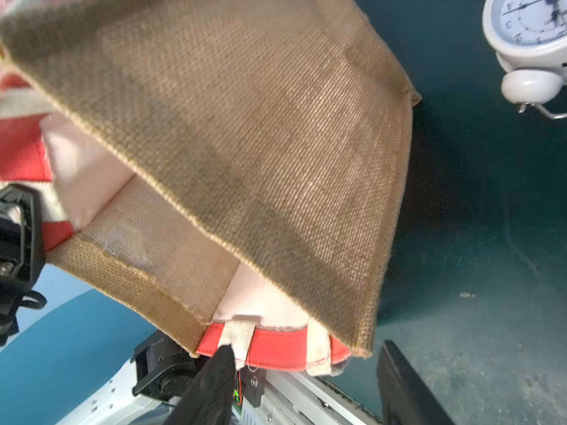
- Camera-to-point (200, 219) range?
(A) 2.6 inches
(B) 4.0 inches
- B
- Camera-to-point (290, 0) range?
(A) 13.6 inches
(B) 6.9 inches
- B
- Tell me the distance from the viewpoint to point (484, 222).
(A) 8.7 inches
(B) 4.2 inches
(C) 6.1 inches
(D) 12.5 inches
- A
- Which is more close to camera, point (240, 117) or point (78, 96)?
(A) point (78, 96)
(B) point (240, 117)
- A
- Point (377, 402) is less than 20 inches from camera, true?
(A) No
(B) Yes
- B
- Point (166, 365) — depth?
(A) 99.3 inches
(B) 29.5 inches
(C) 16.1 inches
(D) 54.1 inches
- C
